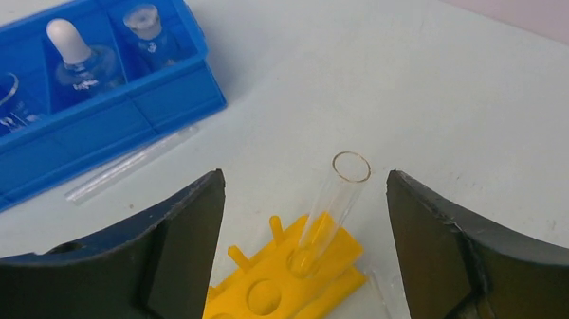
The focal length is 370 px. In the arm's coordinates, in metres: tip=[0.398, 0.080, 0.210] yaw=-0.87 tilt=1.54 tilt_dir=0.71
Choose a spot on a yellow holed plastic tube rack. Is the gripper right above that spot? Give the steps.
Yellow holed plastic tube rack: pixel (281, 291)
Where the gripper would land: (321, 269)
Error right in the picture ≈ -0.026 m
Error up in the picture ≈ -0.014 m
Picture right, in the arm's axes = (cos(yaw), sin(yaw)) = (cos(-0.87), sin(-0.87)) = (0.645, -0.764)
Picture up, in the arm's axes = (-sin(yaw), cos(yaw)) = (0.764, 0.645)
Move = error right × picture right + error up × picture up = -0.026 × (0.645, -0.764) + (-0.014) × (0.764, 0.645) = (-0.027, 0.011) m
Target = tip + move = (0.398, 0.080) + (-0.027, 0.011) = (0.371, 0.091) m
Length of the move = √((-0.027)² + 0.011²) = 0.029 m
Lined up (within 0.02 m)? 0.029 ≥ 0.02, so no
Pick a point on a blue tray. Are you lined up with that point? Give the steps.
Blue tray: pixel (87, 133)
Where the gripper would land: (321, 269)
Error right in the picture ≈ -0.236 m
Error up in the picture ≈ 0.151 m
Picture right, in the arm's axes = (cos(yaw), sin(yaw)) = (cos(-0.87), sin(-0.87)) = (0.645, -0.764)
Picture up, in the arm's axes = (-sin(yaw), cos(yaw)) = (0.764, 0.645)
Move = error right × picture right + error up × picture up = -0.236 × (0.645, -0.764) + 0.151 × (0.764, 0.645) = (-0.037, 0.278) m
Target = tip + move = (0.398, 0.080) + (-0.037, 0.278) = (0.361, 0.358) m
Length of the move = √((-0.037)² + 0.278²) = 0.280 m
Lined up (within 0.02 m)? 0.280 ≥ 0.02, so no
